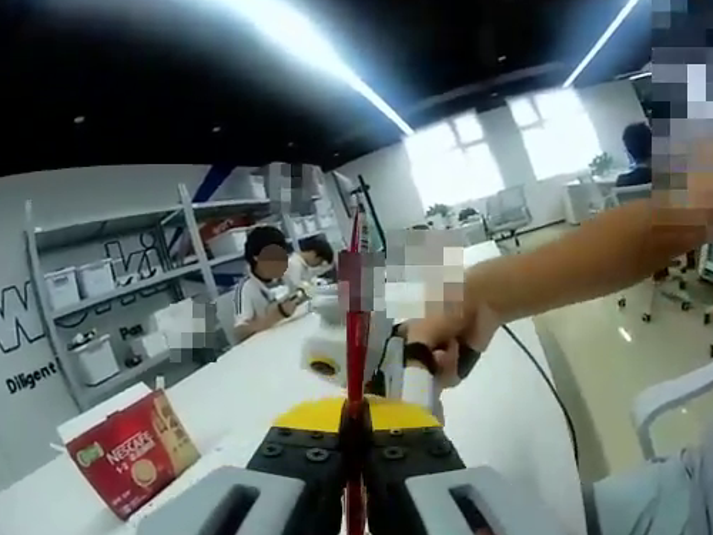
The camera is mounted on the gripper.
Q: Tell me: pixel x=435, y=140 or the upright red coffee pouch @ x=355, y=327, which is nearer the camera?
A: the upright red coffee pouch @ x=355, y=327
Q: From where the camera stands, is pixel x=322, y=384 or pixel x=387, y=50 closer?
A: pixel x=322, y=384
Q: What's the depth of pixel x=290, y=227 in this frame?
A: 3.84m
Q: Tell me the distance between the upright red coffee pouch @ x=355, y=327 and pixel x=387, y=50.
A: 3.37m
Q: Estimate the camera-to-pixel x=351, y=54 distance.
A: 2.48m
